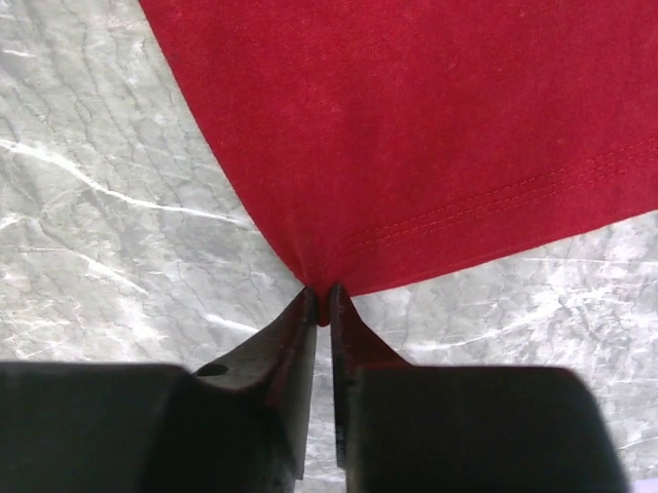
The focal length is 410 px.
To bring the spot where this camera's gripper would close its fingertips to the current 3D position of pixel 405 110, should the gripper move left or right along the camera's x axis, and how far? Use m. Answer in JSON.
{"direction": "right", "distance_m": 0.025}

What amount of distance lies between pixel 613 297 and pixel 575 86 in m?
0.093

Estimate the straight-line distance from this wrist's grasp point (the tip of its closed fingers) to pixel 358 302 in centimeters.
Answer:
1.5

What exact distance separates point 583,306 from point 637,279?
0.89 inches

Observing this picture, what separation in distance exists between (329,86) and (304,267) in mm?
62

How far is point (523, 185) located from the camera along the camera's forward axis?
0.133 meters

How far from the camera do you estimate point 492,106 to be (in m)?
0.119

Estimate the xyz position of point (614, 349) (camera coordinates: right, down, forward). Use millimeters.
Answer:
(126, 48, 182)

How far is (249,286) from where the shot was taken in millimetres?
147

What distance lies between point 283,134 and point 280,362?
0.067 meters

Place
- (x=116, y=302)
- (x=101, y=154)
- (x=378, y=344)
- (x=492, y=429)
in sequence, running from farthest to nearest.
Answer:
1. (x=116, y=302)
2. (x=101, y=154)
3. (x=378, y=344)
4. (x=492, y=429)

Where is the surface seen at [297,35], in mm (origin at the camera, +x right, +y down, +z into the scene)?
(-10, -54, 104)

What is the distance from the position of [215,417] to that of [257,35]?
9.3 centimetres

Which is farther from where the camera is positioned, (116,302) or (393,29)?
(116,302)

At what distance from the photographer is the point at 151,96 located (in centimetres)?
10.9

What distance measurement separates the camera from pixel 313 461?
213 mm

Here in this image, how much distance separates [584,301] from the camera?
164 millimetres

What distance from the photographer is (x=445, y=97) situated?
11.6 centimetres

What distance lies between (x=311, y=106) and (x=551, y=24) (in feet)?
0.224

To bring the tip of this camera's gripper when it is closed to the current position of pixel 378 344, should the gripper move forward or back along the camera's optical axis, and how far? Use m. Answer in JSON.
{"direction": "back", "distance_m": 0.058}

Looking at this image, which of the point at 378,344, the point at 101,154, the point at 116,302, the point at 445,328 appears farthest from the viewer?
the point at 445,328

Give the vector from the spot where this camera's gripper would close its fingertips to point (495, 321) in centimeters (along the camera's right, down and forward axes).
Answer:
(7.0, 1.4, 1.7)

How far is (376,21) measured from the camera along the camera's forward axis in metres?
0.104

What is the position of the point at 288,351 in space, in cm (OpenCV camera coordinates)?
(-1.1, 2.4, 9.0)

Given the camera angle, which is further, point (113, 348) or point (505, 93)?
point (113, 348)

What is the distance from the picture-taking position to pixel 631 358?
18.7 centimetres

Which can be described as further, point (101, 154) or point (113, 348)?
point (113, 348)
